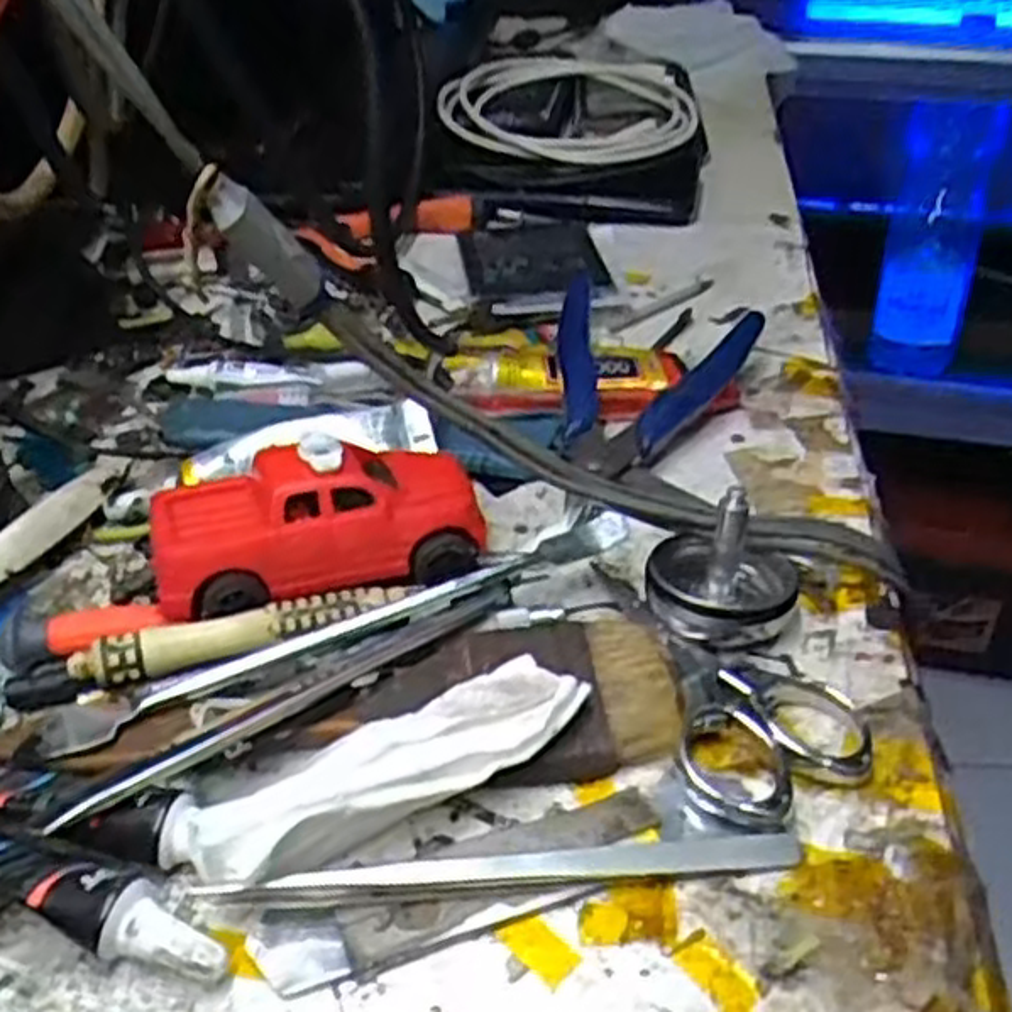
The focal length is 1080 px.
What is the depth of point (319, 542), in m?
0.298
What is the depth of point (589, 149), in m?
0.610
